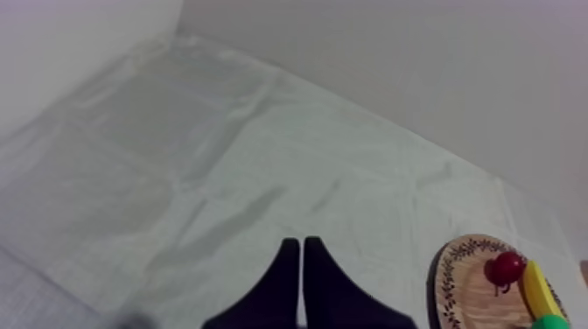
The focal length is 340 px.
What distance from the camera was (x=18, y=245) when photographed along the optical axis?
24.2cm

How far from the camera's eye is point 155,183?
14.52 inches

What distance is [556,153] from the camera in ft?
1.973

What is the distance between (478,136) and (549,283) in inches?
13.23

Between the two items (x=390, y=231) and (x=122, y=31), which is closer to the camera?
(x=390, y=231)

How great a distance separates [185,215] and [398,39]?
496 mm

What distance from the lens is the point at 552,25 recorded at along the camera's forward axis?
0.491 meters

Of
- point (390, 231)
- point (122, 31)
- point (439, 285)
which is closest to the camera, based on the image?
point (439, 285)

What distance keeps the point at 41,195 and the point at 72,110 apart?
165mm

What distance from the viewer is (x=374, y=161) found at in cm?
54.0

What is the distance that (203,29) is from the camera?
26.59 inches

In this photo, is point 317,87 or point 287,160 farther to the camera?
point 317,87

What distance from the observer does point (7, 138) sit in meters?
0.326

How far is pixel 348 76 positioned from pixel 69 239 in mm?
557

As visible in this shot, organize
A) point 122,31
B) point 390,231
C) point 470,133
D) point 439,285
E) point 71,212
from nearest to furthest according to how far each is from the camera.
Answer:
point 71,212
point 439,285
point 390,231
point 122,31
point 470,133

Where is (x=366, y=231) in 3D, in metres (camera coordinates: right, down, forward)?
(0.090, 0.080, 0.412)

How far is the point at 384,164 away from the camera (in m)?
0.543

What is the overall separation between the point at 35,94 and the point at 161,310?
35.4 cm

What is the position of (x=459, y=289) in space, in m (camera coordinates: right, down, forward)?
(0.206, 0.152, 0.365)

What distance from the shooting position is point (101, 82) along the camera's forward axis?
0.473m

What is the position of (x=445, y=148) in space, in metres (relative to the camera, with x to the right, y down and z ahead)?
(0.318, -0.040, 0.659)

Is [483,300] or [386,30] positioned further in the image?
[386,30]

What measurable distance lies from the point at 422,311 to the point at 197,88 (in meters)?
0.472
